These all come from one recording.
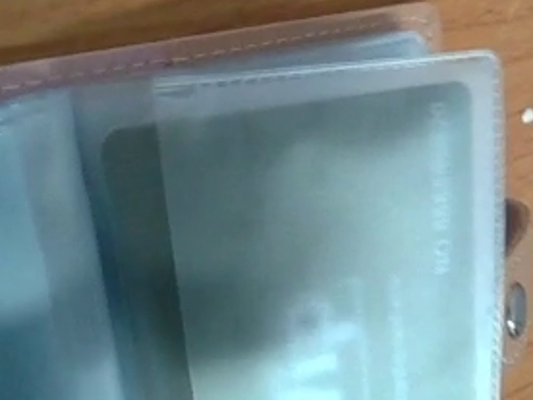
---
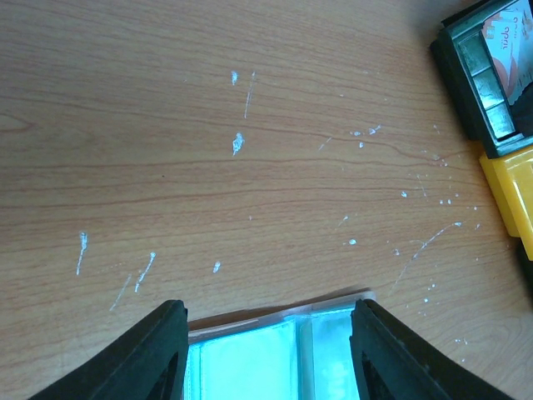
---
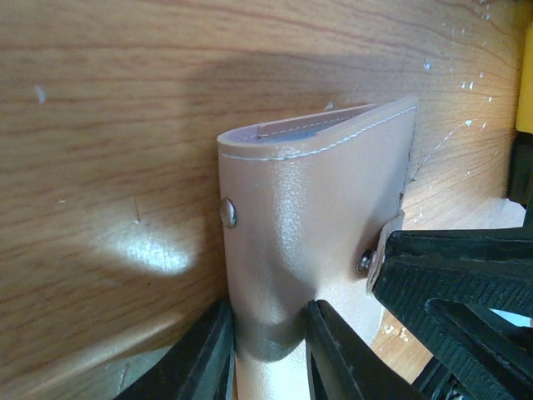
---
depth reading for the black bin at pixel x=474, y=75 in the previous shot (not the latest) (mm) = 261
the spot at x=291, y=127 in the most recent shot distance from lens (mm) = 89
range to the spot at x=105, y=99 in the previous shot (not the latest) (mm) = 154
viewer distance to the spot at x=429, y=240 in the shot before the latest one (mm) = 278
